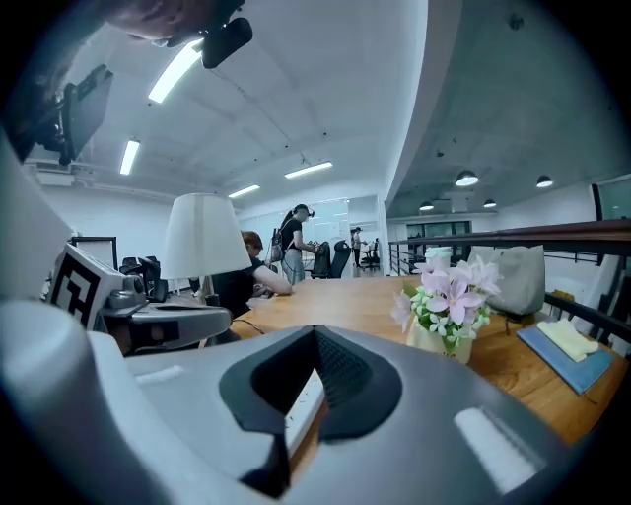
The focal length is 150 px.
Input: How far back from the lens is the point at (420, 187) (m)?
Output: It's about 4.62 m away.
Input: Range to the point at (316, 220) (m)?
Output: It's 4.32 m away.
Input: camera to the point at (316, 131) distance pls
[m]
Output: Roughly 2.89 m from the viewpoint.
